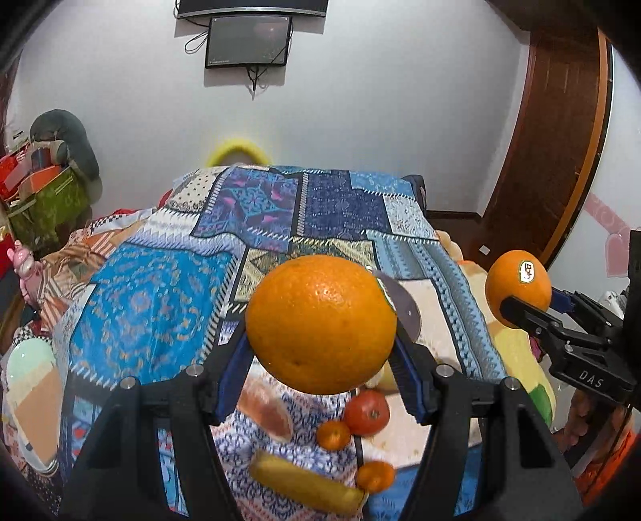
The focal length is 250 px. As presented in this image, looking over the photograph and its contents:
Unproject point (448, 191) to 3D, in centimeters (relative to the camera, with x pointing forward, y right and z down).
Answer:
(178.4, 105.2, -55.1)

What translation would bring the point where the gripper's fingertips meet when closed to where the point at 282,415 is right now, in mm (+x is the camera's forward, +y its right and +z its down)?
(78, -38, 122)

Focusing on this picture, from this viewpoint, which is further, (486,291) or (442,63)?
(442,63)

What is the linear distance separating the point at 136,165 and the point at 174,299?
4.101 feet

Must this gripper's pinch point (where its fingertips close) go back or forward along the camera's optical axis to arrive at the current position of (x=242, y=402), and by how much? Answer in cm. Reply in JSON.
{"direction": "forward", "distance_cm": 8.5}

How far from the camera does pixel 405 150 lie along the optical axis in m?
1.44

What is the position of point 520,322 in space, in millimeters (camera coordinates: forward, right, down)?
(125, 138, 44)

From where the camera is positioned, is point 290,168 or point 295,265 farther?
point 290,168

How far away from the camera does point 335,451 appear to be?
0.19 metres

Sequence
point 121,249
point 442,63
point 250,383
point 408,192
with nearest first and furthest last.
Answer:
point 250,383 < point 121,249 < point 408,192 < point 442,63

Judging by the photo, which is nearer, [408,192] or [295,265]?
[295,265]

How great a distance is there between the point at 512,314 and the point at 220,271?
1.161 feet

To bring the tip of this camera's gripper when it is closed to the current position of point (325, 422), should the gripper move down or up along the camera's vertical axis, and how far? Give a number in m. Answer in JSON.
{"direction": "down", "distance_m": 0.130}

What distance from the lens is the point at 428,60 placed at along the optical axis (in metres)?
1.04

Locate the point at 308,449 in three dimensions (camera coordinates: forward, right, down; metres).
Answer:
(0.193, -0.012, 0.192)

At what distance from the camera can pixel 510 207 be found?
161.0 cm

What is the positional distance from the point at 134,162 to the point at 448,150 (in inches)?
81.03

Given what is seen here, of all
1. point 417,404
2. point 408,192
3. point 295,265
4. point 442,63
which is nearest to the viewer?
point 417,404

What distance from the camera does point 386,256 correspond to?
471 millimetres

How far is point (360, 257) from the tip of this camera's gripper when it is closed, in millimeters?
334

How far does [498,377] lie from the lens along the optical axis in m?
0.27

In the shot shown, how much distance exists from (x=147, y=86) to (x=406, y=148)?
5.221 ft

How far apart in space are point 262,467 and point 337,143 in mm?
1446

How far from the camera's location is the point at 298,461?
181 mm

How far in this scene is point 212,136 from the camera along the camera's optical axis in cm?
109.1

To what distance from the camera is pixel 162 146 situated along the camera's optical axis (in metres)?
1.02

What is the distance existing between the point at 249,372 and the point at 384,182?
57.9 cm
